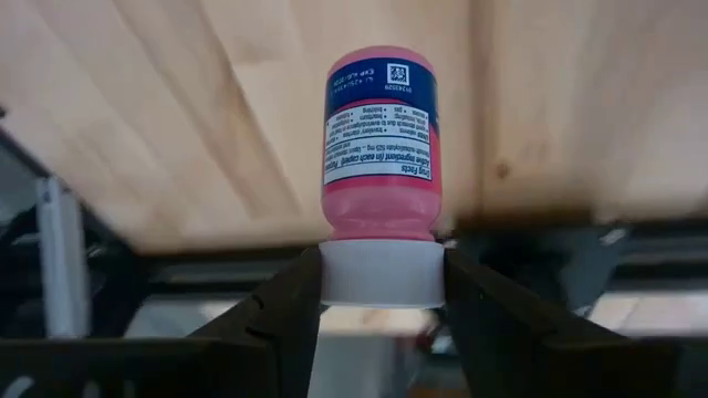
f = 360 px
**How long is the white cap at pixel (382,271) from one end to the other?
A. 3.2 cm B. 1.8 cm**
A. 3.2 cm

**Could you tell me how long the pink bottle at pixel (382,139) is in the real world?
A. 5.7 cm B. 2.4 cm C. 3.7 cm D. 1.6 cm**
A. 5.7 cm

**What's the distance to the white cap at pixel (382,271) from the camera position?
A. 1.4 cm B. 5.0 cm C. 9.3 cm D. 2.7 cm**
C. 9.3 cm

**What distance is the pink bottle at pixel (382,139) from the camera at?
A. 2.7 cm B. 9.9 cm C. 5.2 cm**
B. 9.9 cm

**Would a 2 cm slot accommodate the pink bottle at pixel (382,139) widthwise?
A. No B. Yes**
A. No

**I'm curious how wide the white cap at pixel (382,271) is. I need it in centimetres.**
1.7 cm

